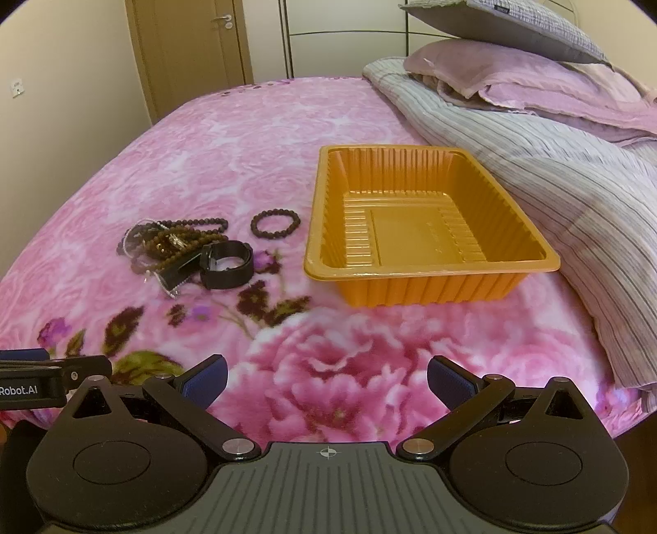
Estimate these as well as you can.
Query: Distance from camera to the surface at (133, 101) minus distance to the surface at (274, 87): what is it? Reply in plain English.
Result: About 0.620 meters further away.
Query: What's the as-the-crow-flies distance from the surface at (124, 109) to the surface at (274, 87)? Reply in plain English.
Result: Around 1.461 meters.
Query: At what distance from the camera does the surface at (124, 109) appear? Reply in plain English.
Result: 1.613 meters from the camera.
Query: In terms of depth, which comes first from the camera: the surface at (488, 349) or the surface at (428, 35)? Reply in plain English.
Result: It looks like the surface at (488, 349) is nearer.
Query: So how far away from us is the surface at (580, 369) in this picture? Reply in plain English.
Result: Close to 0.197 meters.
